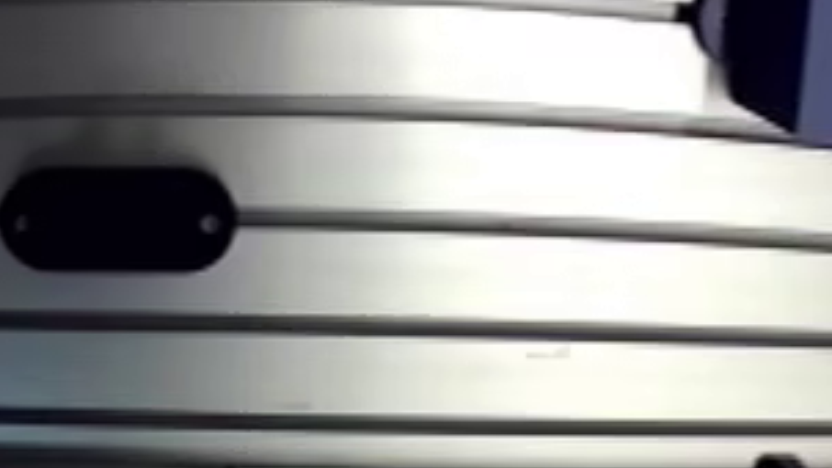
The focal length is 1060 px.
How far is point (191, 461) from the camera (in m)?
0.51
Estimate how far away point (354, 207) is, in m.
0.46
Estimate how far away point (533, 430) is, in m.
0.51
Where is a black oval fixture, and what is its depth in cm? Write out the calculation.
Position in the image: (89, 221)
Opposite edges: (117, 169), (117, 271)
Size in the image = 271 - 169 = 102 px
Physical size ≈ 4.4 cm
Distance from the camera = focal length × physical size / size in the image = 1060 × 4.4 / 102 = 45.7 cm
